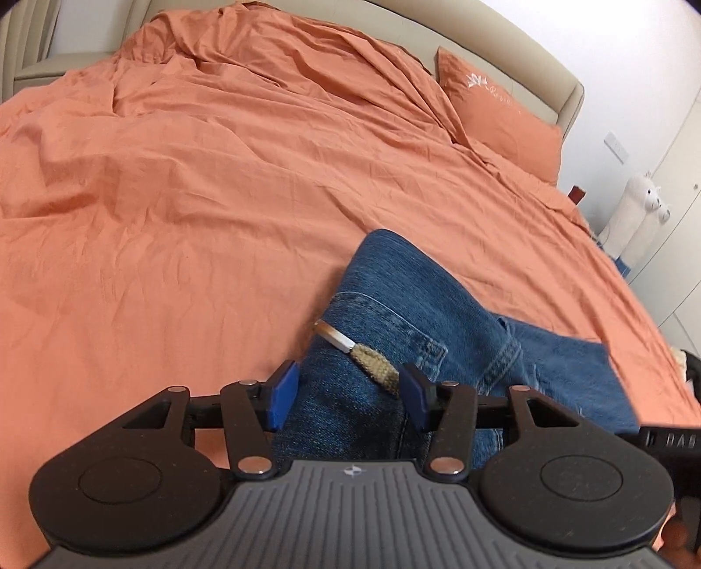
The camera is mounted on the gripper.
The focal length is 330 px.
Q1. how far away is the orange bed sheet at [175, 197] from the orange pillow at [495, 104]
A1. Around 1139 mm, point to point.

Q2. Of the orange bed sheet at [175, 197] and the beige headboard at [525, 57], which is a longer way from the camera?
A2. The beige headboard is further away.

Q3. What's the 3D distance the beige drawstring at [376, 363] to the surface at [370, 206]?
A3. Best guess: 250 mm.

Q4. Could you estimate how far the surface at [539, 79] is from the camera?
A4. 1068 mm from the camera.

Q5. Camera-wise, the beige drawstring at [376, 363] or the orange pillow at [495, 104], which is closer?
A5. The beige drawstring, it seems.

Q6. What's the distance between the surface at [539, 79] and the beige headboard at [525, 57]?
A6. Approximately 130 mm.

